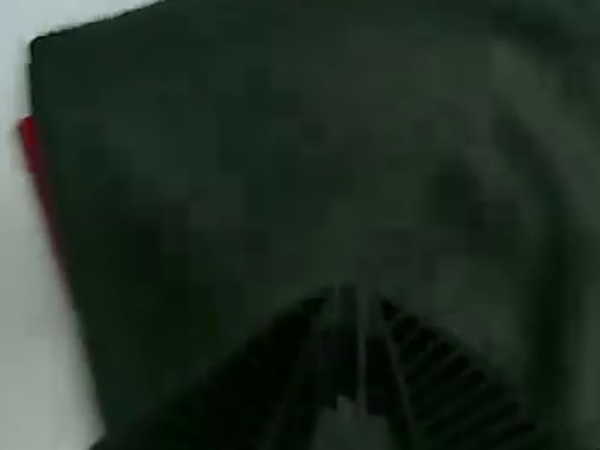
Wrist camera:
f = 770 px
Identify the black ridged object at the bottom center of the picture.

It is the gripper, with its black ridged fingers.

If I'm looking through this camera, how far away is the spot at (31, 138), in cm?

25.1

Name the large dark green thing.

A piece of dark green fabric

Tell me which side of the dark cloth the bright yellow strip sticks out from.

The strip is red rather than yellow, and it sticks out from the left side of the cloth.

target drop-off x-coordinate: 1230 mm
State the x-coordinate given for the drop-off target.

The drop-off target's x-coordinate is 1230 mm.

